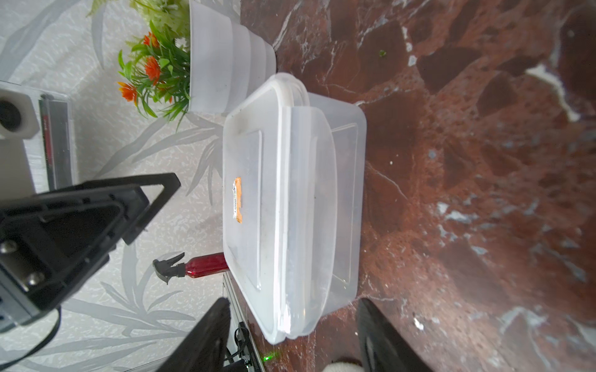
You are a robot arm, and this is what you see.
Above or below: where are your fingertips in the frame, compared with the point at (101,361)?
In the frame, the fingertips are above the point at (101,361).
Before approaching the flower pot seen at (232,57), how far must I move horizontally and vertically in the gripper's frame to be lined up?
The in-plane displacement from the gripper axis to the flower pot seen at (232,57) amounts to 7.6 centimeters left and 10.7 centimeters up.
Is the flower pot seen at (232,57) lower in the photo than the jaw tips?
No.
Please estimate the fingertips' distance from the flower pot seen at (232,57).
Measured from the fingertips, the flower pot seen at (232,57) is 27.5 centimeters away.
